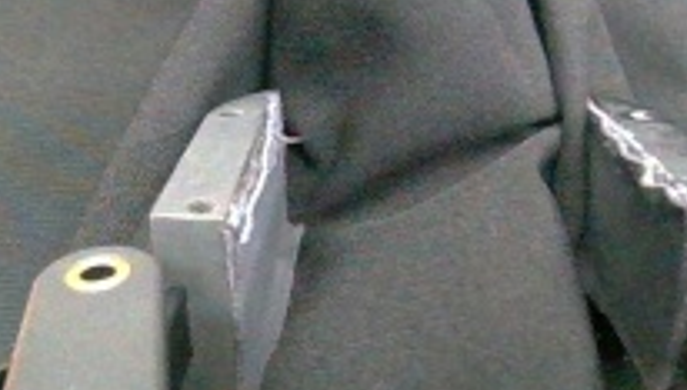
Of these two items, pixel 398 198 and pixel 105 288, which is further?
pixel 398 198

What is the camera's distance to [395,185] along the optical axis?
10.6 cm

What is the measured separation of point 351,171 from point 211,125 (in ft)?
0.073

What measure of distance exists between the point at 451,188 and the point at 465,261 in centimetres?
1.1

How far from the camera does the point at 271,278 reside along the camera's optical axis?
0.092 metres

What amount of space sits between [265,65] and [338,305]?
42mm

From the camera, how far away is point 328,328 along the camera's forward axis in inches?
3.74

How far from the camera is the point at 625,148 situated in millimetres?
92

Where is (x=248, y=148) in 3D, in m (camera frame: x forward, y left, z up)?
(0.090, 0.012, 0.006)

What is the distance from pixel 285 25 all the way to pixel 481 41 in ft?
0.102

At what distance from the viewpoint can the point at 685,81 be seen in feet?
0.450

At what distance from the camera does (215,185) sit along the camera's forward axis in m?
0.081

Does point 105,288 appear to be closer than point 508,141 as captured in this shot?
Yes

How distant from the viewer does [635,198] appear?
0.088 m

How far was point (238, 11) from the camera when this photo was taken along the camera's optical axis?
0.372 feet

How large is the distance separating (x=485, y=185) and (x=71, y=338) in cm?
5.8

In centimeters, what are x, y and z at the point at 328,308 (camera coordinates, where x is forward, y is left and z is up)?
(9.7, 0.2, -1.5)

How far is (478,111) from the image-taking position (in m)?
0.103

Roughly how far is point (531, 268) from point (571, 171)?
19 millimetres

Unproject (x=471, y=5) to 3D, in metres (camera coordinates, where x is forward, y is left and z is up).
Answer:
(0.105, -0.019, 0.028)
